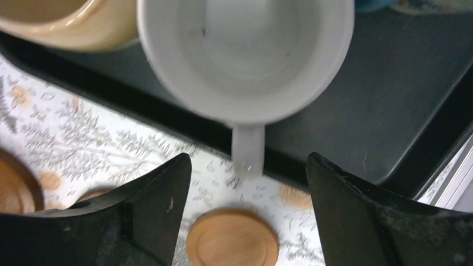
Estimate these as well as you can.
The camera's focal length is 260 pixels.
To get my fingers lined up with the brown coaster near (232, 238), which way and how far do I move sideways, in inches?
left 0.6 inches
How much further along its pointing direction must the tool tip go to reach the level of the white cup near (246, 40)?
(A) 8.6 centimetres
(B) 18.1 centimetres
(A)
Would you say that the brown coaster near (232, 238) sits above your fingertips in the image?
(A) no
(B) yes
(A)
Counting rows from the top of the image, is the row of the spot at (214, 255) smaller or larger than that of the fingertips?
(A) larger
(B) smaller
(A)
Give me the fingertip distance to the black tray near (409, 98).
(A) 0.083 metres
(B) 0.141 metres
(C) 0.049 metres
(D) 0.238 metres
(B)
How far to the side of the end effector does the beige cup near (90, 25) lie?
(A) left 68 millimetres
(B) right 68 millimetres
(A)
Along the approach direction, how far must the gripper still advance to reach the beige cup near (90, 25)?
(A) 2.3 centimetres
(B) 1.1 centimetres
(A)
